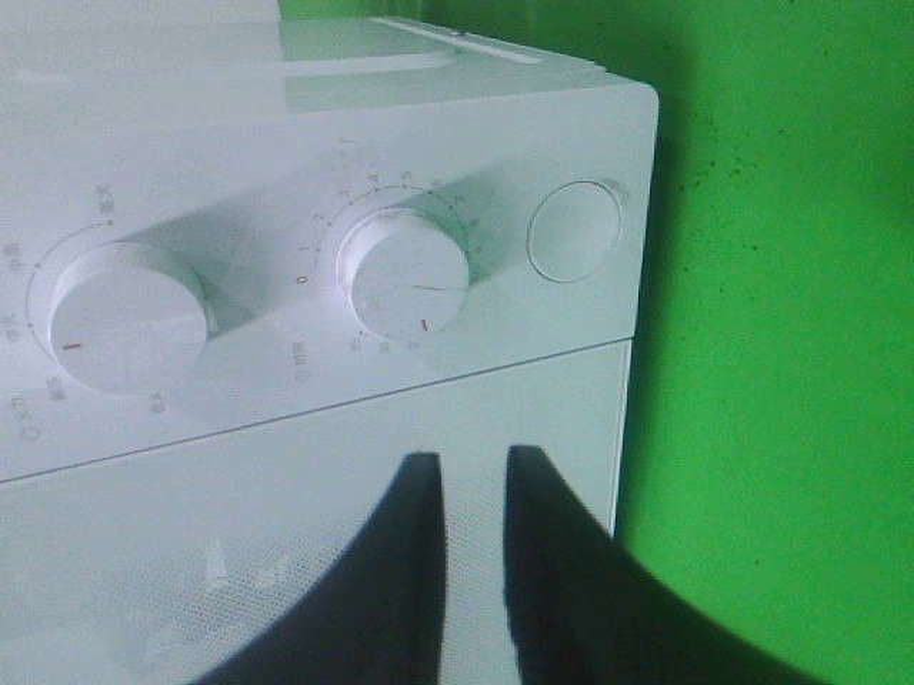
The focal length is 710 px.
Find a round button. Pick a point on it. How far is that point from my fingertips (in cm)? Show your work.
Where the fingertips would meet: pixel (458, 501), depth ~ 12.0 cm
Round button: pixel (574, 230), depth ~ 23.5 cm
Forward = object depth - fingertip depth = 23.5 - 12.0 = 11.5 cm
Right of the fingertips ~ 3.8 cm
Down from the fingertips ~ -6.0 cm
Distance = sqrt(forward**2 + right**2 + down**2) = sqrt(11.5**2 + 3.8**2 + (-6.0)**2) = 13.5 cm
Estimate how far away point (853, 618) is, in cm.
20.2
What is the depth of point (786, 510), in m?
0.22
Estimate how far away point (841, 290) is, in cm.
19.2
